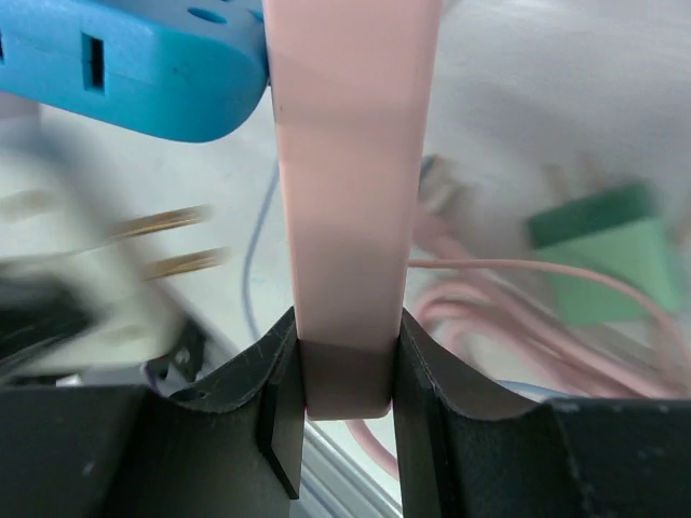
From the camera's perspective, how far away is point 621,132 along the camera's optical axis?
154 mm

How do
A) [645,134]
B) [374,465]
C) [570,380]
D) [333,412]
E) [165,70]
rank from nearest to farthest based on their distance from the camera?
[165,70]
[333,412]
[645,134]
[570,380]
[374,465]

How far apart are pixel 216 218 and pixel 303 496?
9.59 inches

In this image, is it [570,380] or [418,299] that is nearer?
[570,380]

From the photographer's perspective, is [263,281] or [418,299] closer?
[418,299]

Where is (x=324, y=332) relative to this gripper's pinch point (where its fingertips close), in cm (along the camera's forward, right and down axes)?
(-4.1, -0.6, -0.1)

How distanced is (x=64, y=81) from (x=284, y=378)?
0.065 meters

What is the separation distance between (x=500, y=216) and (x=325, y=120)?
0.137 meters

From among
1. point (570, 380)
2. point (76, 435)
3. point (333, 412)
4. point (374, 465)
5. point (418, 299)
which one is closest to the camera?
point (76, 435)

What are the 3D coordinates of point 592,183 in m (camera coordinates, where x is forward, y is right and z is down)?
(0.164, 0.093, -0.032)

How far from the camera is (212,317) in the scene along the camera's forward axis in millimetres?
382

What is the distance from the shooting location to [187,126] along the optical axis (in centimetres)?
6.6

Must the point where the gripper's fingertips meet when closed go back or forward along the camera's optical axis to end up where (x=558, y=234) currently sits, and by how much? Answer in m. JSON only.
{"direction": "forward", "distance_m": 0.019}

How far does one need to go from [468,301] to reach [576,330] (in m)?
0.050

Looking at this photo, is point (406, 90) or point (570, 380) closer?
point (406, 90)

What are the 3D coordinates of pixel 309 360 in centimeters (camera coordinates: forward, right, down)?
(11.4, -1.2, 2.5)

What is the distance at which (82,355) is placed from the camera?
4.30 inches

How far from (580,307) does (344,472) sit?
22.8 centimetres

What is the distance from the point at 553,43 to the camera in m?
0.159

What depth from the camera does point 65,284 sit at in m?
0.096

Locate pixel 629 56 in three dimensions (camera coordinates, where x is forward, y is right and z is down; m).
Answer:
(0.146, 0.096, -0.073)

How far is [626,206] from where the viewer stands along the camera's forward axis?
14.6 cm

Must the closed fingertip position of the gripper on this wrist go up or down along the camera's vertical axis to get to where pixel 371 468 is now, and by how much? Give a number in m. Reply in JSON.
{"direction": "down", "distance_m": 0.126}

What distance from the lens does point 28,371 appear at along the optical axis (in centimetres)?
10.9

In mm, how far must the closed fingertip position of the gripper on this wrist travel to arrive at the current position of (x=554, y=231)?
91

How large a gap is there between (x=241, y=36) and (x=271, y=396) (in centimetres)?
6.2

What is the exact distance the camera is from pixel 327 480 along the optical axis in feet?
1.090
